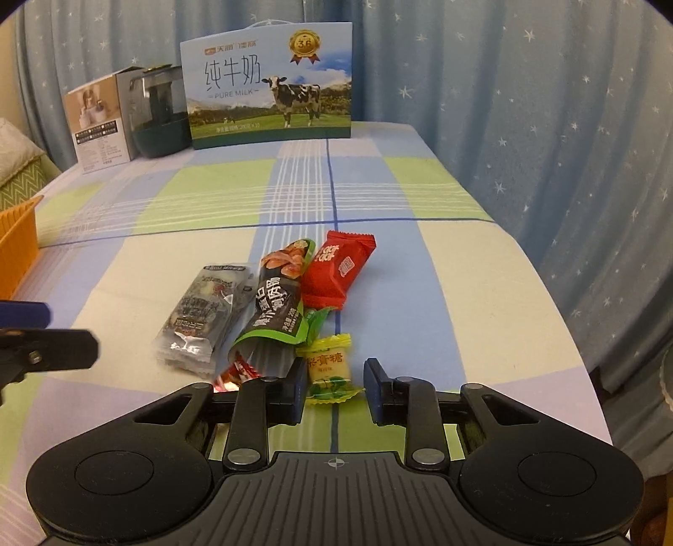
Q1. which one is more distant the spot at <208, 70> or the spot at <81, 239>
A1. the spot at <208, 70>

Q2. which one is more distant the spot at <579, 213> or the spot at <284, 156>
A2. the spot at <579, 213>

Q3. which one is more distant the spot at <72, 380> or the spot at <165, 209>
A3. the spot at <165, 209>

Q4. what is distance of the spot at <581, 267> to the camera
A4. roughly 729 mm

